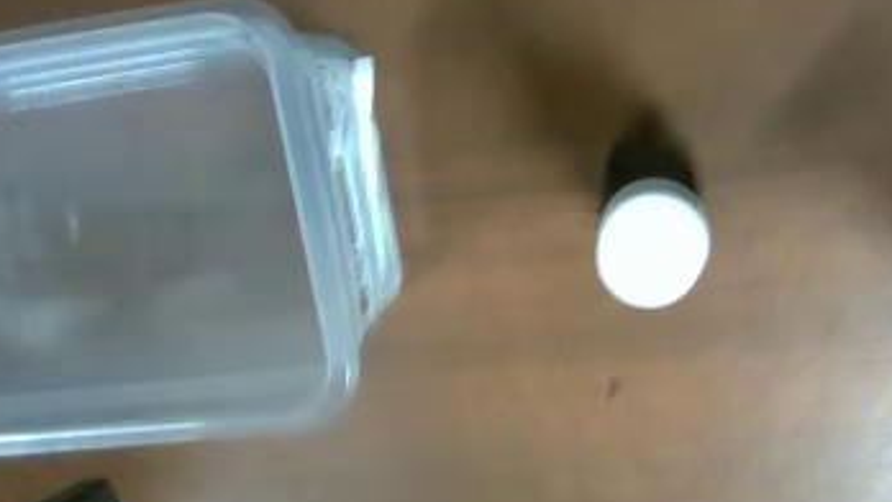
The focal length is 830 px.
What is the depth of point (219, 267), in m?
0.370
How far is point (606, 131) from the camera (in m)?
0.334
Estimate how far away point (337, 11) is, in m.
0.340
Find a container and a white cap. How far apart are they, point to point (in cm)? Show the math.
Container: pixel (57, 257), depth ≈ 38.1 cm
White cap: pixel (654, 226), depth ≈ 22.5 cm
Offset across the image ≈ 25.1 cm
Depth offset = 38.1 − 22.5 = 15.6 cm
Straight-line distance = √(offset across the image² + depth offset²) = √(25.1² + 15.6²) = 29.6 cm
